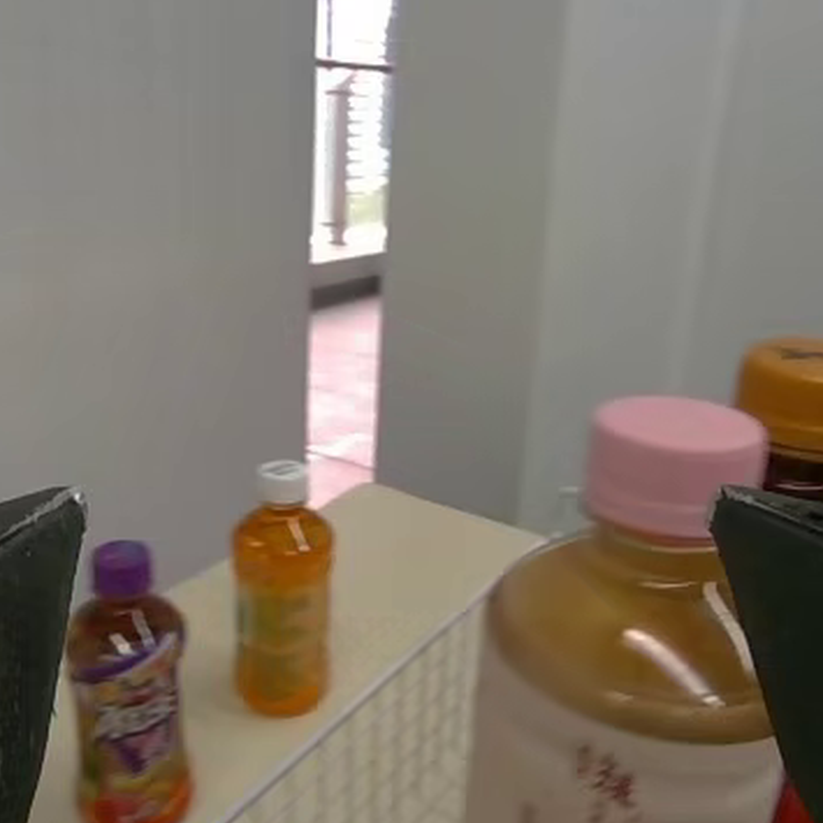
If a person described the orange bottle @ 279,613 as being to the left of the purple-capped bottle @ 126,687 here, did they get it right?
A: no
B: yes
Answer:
A
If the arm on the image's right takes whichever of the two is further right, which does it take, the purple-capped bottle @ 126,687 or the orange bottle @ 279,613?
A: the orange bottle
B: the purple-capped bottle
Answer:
A
